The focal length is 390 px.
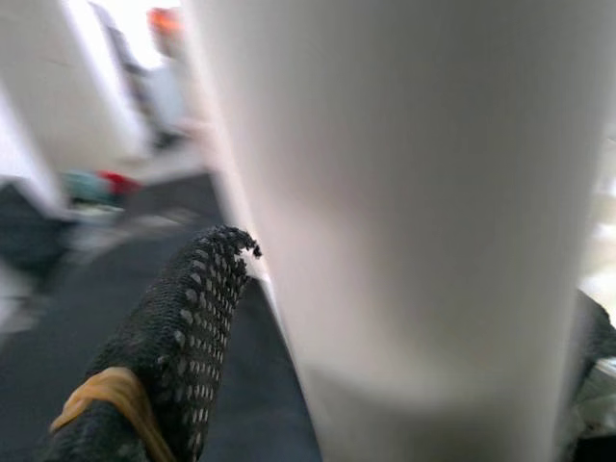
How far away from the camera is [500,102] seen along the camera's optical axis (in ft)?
0.182

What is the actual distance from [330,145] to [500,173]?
27 mm

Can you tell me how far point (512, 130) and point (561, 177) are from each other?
1.5 centimetres

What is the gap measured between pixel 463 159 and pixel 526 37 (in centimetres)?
1.8

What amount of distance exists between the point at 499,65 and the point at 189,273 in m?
0.059

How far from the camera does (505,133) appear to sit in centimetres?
5.8

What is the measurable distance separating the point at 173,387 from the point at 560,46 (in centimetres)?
7.4

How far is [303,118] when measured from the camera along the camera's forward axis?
6.5 cm

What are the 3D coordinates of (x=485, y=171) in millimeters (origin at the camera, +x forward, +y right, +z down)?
(61, 28, -9)

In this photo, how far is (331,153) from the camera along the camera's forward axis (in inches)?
2.59

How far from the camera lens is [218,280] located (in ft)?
0.243

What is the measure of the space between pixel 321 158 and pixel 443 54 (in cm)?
2.4

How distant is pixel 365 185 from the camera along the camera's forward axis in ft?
0.216

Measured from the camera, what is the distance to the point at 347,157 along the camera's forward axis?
6.5cm

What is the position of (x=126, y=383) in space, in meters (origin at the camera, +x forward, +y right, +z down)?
(0.057, -0.027, 0.023)

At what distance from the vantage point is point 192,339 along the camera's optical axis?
61mm

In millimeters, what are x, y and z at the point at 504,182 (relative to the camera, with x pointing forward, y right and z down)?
(62, 31, -7)

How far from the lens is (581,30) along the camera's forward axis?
0.054m
